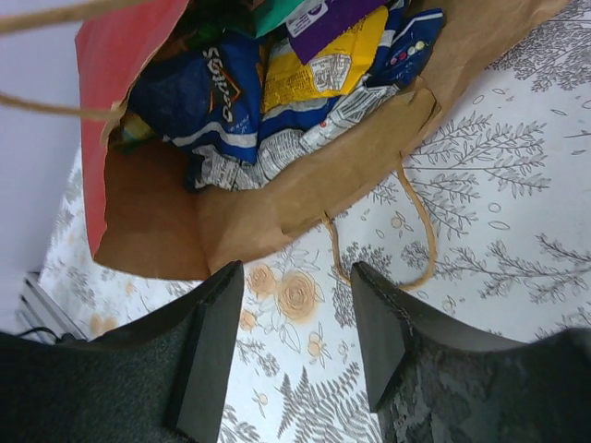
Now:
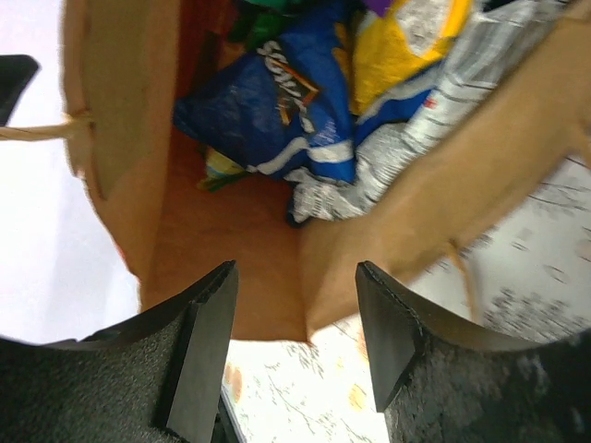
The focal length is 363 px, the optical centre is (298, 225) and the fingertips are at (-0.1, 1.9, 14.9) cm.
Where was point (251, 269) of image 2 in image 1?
[165, 225]
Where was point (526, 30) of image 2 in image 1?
[380, 98]
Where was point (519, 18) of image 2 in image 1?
[378, 93]
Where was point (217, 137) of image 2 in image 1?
[149, 111]
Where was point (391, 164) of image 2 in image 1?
[289, 157]
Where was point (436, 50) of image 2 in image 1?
[331, 92]
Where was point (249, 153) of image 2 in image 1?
[172, 128]
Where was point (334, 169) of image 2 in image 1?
[241, 152]
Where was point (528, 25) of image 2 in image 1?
[382, 97]
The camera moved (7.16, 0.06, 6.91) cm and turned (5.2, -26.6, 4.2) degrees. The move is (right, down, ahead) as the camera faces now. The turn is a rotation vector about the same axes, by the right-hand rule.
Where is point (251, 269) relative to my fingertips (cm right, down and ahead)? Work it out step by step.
Same point in image 1: (165, 225)
Lens distortion: small
With the camera's turn undone = (165, 225) rotated by (-5.2, 26.6, -4.2) degrees = (341, 261)
Parallax in x = 341 - 251 = 90 px
Pixels from centre = 341 - 298 = 43 px
Depth = (focal length × move right - pixels from centre × move ahead) / parallax = (363 × 7.16 - 43 × 6.91) / 90 = (2599.08 - 297.13) / 90 = 2301.95 / 90 = 25.6 cm
Right of the camera = (x - centre x) × depth / focal length = (251 - 298) × 25.6 / 363 = -3.3 cm
Down from the camera = (y - centre y) × depth / focal length = (269 - 225) × 25.6 / 363 = 3.1 cm
From the fingertips = (right, down, depth) - fingertips = (-3.3, 3.1, 25.6) - (-0.1, 1.9, 14.9) = (-3.2, 1.2, 10.7) cm
Between the fingers? no
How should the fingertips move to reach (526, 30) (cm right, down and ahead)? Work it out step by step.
Same point in image 1: (380, 98)
Lens distortion: small
With the camera's turn undone = (380, 98) rotated by (-5.2, 26.6, -4.2) degrees = (576, 94)
Parallax in y = 94 - 30 = 64 px
Pixels from centre = 94 - 225 = -131 px
Depth = (focal length × move down - pixels from centre × move ahead) / parallax = (363 × 0.06 - (-131) × 6.91) / 64 = (21.78 - (-905.21)) / 64 = 926.99 / 64 = 14.5 cm
Right of the camera ≈ 9.3 cm
Down from the camera ≈ -7.9 cm
From the fingertips = (right, down, depth) - fingertips = (9.3, -7.9, 14.5) - (-0.1, 1.9, 14.9) = (9.4, -9.8, -0.4) cm
Between the fingers? no
